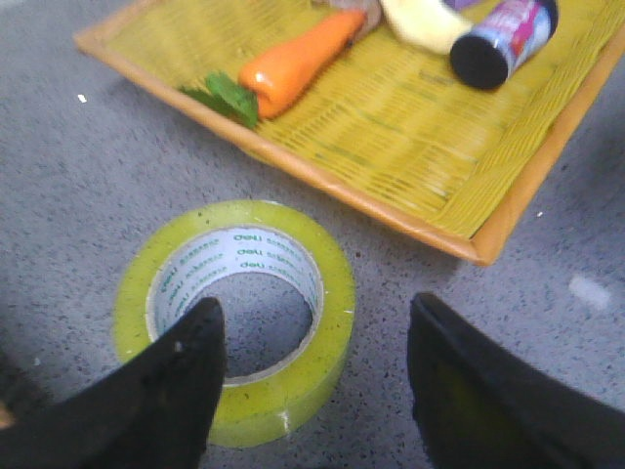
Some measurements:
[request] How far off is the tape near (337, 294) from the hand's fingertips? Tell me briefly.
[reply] Straight-line range from the fingertips to the tape near (337, 294): 108mm.
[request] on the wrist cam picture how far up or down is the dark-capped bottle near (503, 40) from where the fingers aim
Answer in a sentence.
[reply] Aligning the fingers with the dark-capped bottle near (503, 40), as seen in the wrist camera, takes a vertical move of 67mm up.
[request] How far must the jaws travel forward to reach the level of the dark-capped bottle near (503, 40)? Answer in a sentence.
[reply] To be level with the dark-capped bottle near (503, 40), the gripper must still advance 260mm.
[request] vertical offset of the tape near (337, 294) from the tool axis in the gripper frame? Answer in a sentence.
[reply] For the arm to point straight at the tape near (337, 294), its up/down shift in the gripper's own frame is 41mm down.
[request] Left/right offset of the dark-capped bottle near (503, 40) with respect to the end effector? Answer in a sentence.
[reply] Compared with the fingertips, the dark-capped bottle near (503, 40) sits off to the side by 137mm right.
